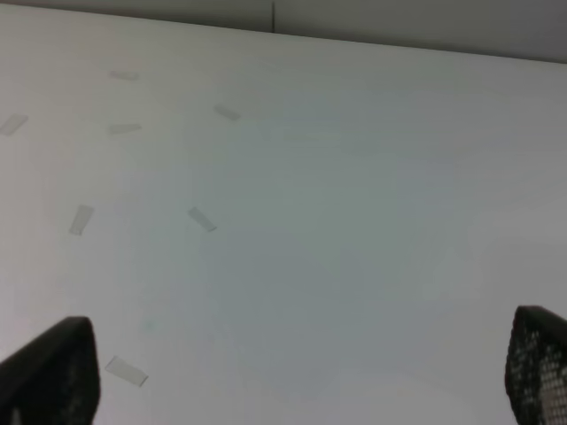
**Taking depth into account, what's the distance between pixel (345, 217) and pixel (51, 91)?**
33.7 centimeters.

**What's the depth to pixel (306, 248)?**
44.6 centimeters.

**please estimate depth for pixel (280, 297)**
41.3 centimeters.

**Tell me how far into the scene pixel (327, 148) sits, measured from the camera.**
53.1 centimeters.

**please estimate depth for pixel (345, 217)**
47.1 centimeters.

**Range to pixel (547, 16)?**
63.6 centimeters.

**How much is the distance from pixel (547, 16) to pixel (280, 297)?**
48.8 centimeters.

